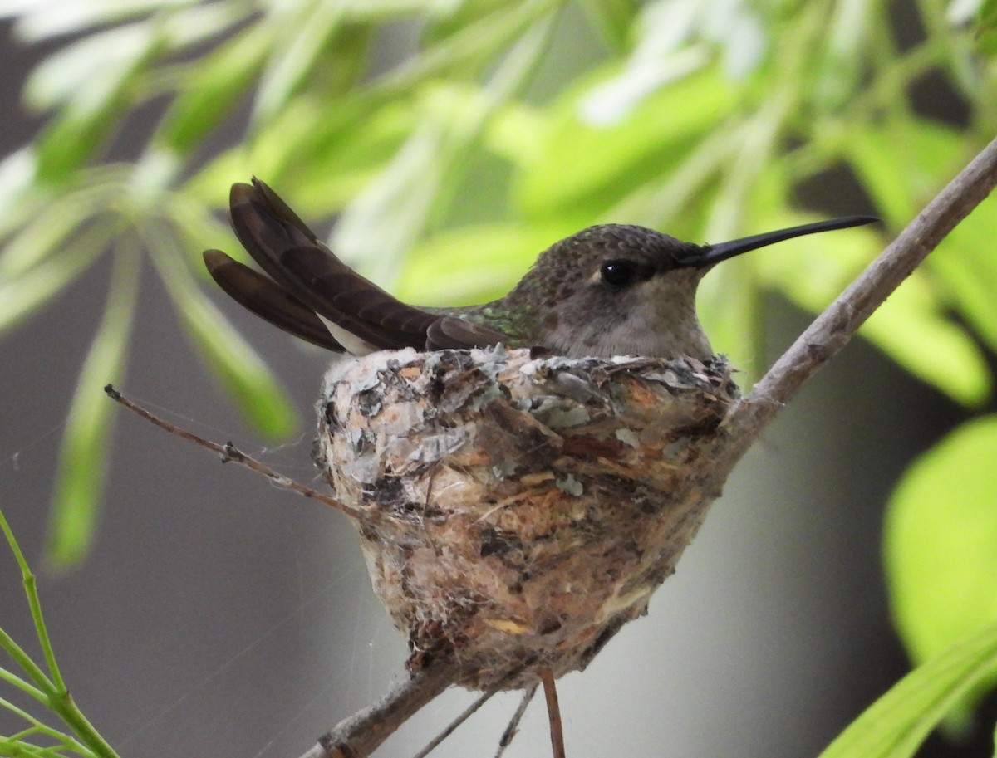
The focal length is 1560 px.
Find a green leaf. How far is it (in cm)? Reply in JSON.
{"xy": [91, 423], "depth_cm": 21.3}
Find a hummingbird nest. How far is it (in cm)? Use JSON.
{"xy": [518, 496], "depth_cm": 14.7}
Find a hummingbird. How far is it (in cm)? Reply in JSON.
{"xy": [532, 313], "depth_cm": 17.9}
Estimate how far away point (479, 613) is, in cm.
14.5
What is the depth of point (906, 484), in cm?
20.6
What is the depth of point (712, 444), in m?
0.153
